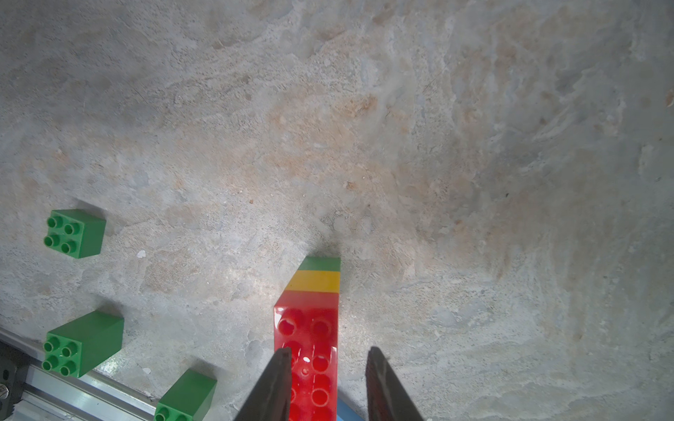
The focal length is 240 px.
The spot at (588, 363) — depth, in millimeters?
202
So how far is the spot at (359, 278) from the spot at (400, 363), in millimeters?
82
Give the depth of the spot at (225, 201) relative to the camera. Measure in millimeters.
213
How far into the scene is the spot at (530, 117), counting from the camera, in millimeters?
187
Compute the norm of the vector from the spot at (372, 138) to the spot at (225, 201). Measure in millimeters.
139
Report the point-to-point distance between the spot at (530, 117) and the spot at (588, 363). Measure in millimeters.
200
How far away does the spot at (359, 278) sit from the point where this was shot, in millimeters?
210
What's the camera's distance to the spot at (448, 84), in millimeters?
190
